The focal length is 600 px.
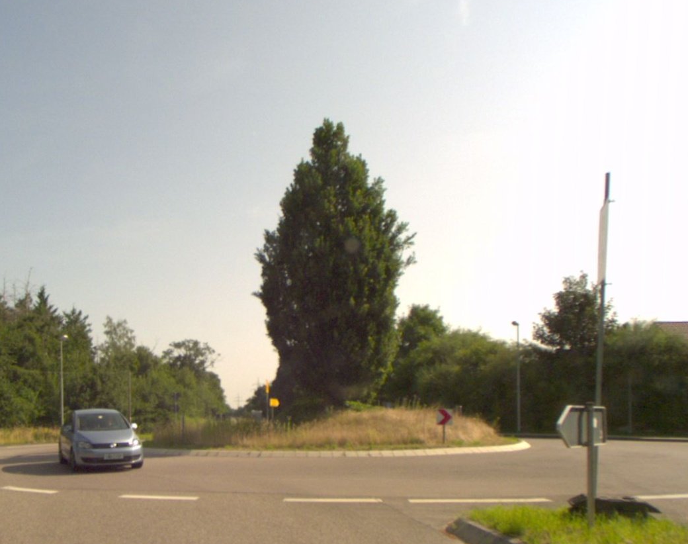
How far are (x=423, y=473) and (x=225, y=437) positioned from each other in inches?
284

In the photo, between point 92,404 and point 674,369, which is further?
point 92,404

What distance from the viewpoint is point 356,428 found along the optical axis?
20.7 m

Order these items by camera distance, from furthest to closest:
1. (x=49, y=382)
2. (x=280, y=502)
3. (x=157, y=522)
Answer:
(x=49, y=382), (x=280, y=502), (x=157, y=522)

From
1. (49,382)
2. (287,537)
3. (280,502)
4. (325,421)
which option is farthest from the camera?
(49,382)

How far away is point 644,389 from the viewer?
37.4 meters

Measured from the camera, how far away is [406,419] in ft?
72.7

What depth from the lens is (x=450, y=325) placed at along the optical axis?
48.0m

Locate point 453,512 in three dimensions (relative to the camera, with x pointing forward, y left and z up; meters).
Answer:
(9.47, -1.69, -3.69)

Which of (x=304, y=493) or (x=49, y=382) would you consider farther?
(x=49, y=382)

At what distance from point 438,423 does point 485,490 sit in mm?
8180

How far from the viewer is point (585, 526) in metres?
7.09

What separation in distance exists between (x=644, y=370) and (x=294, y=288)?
78.0 feet

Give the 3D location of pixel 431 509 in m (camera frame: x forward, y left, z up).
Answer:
(9.59, -1.38, -3.71)

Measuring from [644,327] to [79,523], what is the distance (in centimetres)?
3692

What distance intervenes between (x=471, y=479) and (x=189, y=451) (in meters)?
8.99

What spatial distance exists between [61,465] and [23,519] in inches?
334

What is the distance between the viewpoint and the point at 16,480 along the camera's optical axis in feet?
40.5

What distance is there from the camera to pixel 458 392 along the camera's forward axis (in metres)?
41.7

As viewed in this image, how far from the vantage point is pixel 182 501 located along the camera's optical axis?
32.3 feet

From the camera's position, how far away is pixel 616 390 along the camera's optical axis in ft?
124

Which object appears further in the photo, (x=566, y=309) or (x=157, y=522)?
(x=566, y=309)

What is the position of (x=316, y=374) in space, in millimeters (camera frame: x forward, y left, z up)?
(21828, 1028, -3551)
